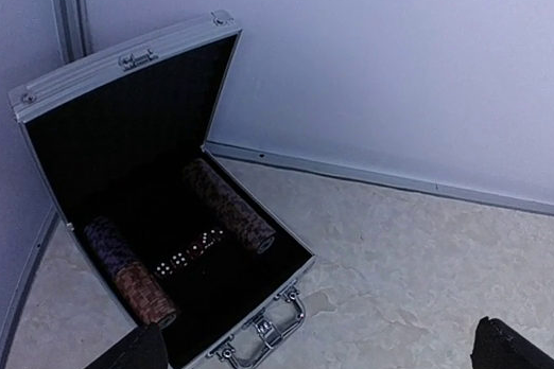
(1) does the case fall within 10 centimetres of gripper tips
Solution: nope
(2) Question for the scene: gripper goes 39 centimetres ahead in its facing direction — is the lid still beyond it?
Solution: nope
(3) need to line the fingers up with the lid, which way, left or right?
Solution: left
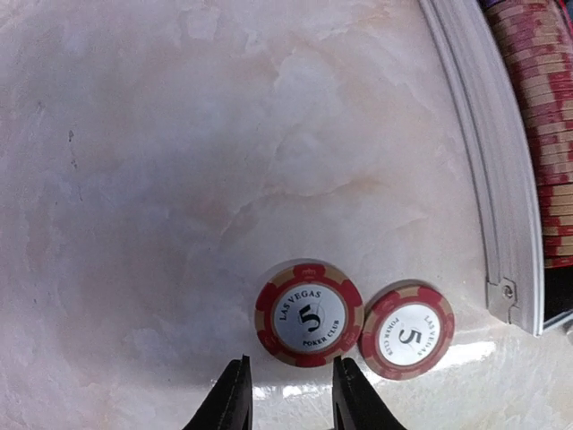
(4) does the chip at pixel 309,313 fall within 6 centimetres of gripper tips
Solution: yep
